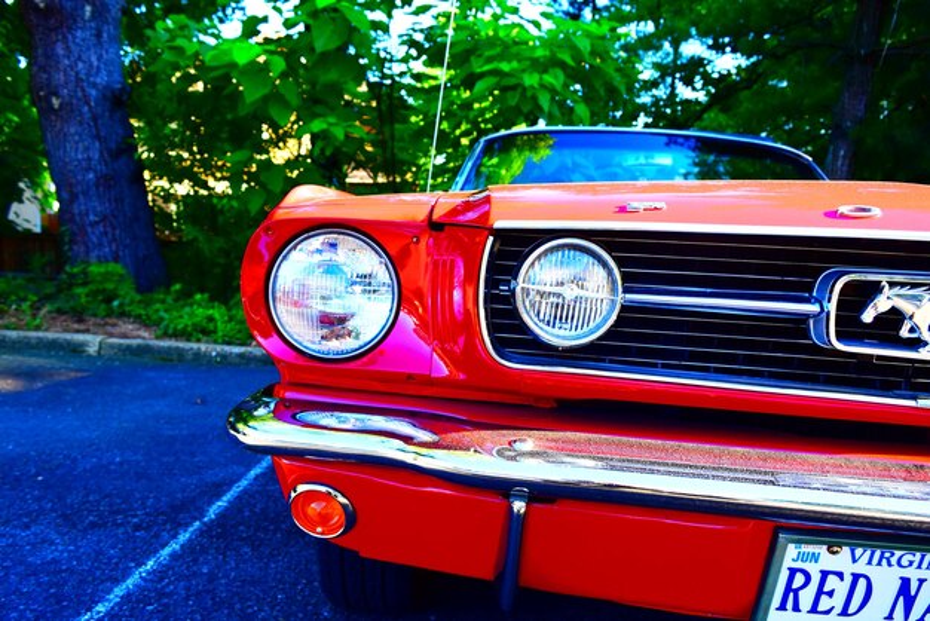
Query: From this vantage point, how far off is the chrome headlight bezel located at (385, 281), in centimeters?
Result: 102.2 cm
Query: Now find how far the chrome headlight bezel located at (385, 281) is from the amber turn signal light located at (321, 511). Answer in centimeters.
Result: 31.3 cm
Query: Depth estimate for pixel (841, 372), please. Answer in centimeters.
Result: 96.3 cm
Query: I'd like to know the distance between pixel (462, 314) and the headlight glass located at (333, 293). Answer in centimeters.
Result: 18.1 cm
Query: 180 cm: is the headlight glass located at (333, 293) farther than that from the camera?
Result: no
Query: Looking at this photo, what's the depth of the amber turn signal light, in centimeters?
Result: 98.6 cm
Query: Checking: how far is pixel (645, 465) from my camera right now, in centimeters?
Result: 87.7 cm
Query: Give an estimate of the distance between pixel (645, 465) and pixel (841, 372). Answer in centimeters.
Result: 30.0 cm
